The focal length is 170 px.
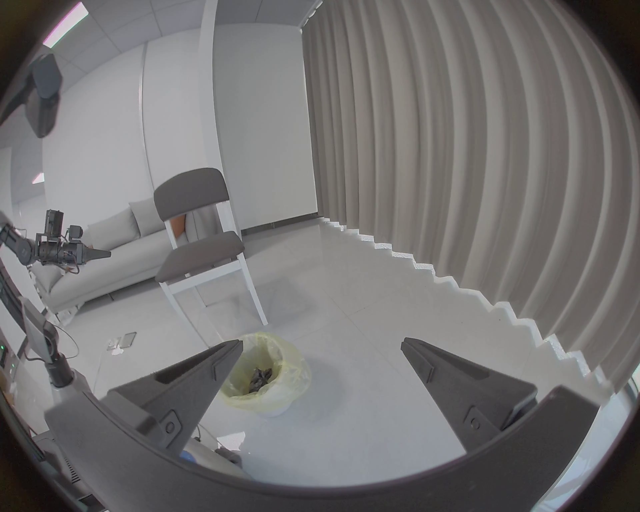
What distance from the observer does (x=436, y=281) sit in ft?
3.278

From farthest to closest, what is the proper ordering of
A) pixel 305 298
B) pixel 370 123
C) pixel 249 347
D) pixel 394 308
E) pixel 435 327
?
pixel 370 123
pixel 305 298
pixel 394 308
pixel 435 327
pixel 249 347

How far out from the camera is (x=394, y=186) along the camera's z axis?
1.189 m

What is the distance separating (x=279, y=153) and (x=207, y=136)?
3.510ft

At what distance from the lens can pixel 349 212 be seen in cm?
181.3

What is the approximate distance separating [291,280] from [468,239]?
45.24 inches

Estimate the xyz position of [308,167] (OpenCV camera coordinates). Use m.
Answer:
(-0.152, -1.239, 2.227)

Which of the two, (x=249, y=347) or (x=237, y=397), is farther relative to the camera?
(x=249, y=347)

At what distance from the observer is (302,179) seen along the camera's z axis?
2.258m

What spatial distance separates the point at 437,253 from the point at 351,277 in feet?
2.019

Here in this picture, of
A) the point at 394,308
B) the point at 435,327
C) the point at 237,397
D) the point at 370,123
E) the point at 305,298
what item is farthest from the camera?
the point at 370,123

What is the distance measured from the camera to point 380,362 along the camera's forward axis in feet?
2.003

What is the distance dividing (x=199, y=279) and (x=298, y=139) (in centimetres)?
218.9

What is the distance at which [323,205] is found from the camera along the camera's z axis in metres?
2.340

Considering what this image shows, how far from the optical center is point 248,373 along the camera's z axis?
487 mm

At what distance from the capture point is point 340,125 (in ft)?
4.921

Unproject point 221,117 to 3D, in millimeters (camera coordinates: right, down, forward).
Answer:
(-1155, -1657, 1530)

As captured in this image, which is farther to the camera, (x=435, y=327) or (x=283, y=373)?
(x=435, y=327)

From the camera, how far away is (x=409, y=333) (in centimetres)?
70.9

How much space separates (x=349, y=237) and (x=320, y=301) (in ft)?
3.312

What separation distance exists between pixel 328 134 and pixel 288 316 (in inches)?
74.90

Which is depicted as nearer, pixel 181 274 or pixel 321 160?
pixel 181 274

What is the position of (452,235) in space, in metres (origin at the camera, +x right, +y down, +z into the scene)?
(0.798, -0.126, 0.875)
